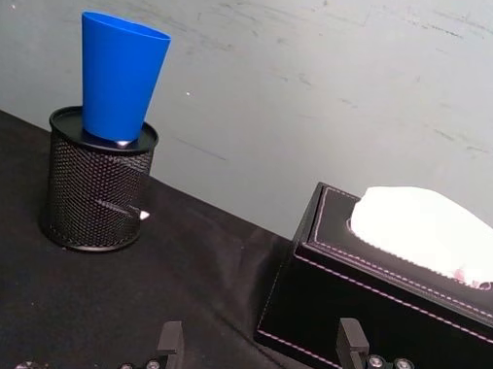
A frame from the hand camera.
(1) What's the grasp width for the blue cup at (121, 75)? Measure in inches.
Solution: Close to 2in.
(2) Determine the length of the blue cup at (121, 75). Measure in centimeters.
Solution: around 9cm
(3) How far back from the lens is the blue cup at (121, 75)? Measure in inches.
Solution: That's 10in.
